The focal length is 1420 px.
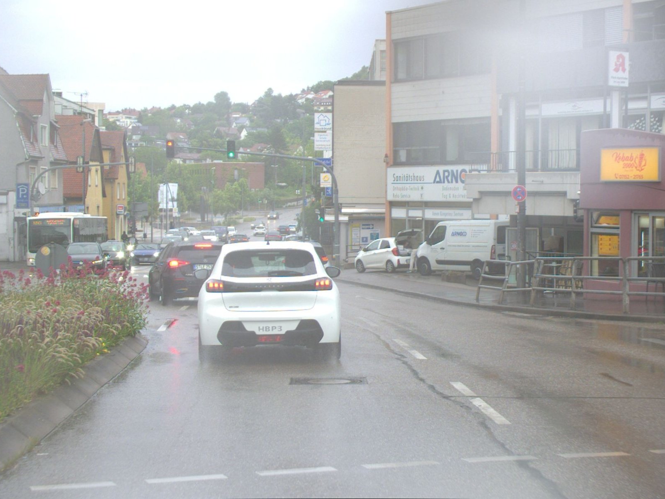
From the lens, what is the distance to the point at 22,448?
10.0 meters

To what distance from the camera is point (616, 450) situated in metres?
10.3

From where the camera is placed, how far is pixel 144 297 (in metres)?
19.5

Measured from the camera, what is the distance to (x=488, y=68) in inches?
2627

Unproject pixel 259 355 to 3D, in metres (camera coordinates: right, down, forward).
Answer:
(-0.81, 1.17, 15.90)

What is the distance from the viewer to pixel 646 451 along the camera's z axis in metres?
10.4

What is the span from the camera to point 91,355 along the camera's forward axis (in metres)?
13.2

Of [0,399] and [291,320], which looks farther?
[291,320]

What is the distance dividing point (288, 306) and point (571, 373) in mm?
3270

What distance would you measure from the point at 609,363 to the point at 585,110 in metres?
30.7

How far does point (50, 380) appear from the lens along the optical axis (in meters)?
12.0

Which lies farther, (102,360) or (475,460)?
(102,360)

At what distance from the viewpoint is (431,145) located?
214 feet

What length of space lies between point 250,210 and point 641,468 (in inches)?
284

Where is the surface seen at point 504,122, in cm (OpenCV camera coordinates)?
(702, -517, 5818)

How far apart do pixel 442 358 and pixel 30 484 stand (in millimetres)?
9786

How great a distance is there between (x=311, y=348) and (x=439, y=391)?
217 cm

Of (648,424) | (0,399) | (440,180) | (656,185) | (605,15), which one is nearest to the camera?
(0,399)

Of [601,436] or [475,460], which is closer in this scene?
[475,460]

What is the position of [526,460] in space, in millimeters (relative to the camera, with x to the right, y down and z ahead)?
(1342, 1450, 9834)

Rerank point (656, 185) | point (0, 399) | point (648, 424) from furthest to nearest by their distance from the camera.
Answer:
1. point (656, 185)
2. point (648, 424)
3. point (0, 399)

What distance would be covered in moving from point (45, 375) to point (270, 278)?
4094mm

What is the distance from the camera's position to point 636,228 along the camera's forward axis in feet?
98.0
